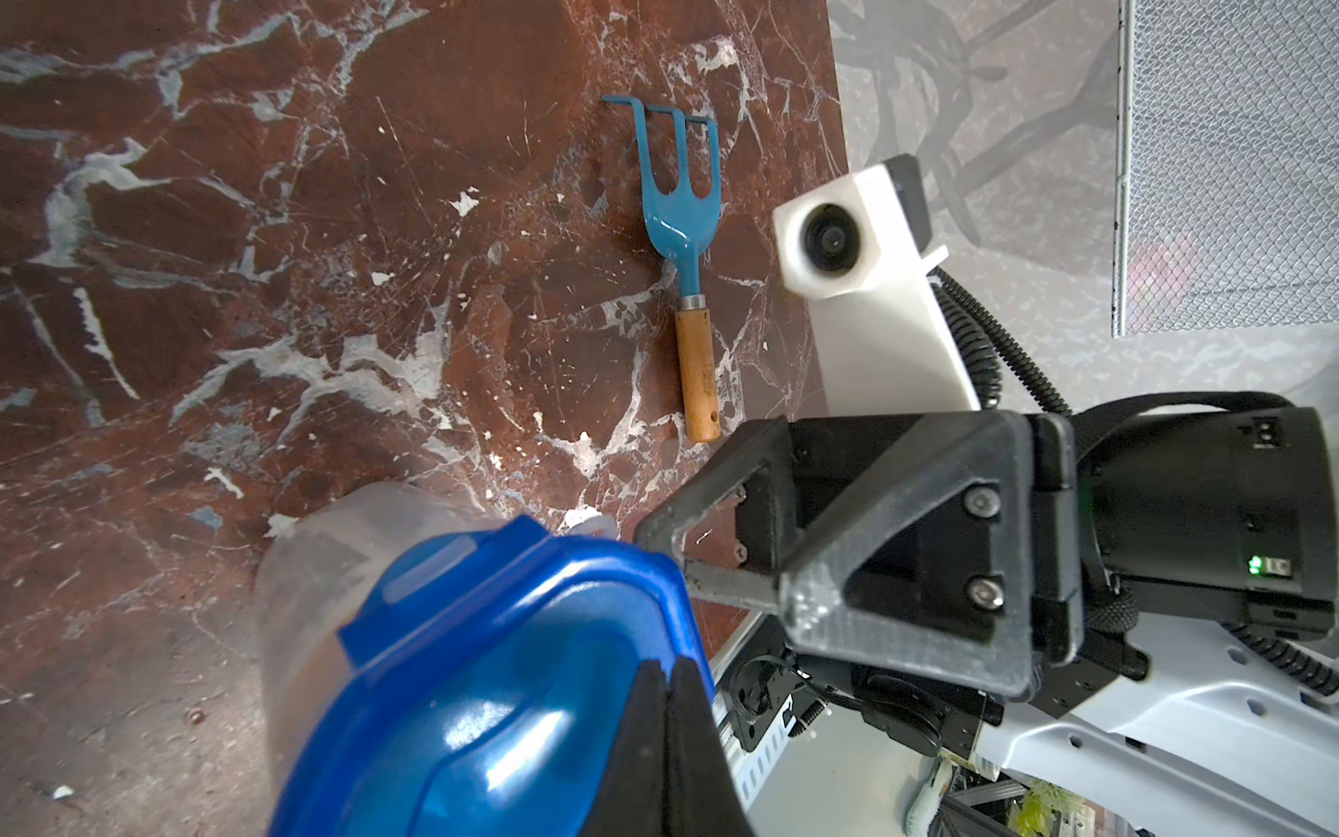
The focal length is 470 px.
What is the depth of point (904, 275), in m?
0.14
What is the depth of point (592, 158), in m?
0.26
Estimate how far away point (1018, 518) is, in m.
0.12
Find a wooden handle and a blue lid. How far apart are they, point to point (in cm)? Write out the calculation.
Wooden handle: at (690, 321), depth ≈ 29.1 cm
Blue lid: at (499, 637), depth ≈ 7.6 cm
Gap across the image ≈ 9.9 cm
Depth gap = 29.1 - 7.6 = 21.5 cm
Distance = sqrt(gap across the image^2 + depth gap^2) = sqrt(9.9^2 + 21.5^2) = 23.7 cm
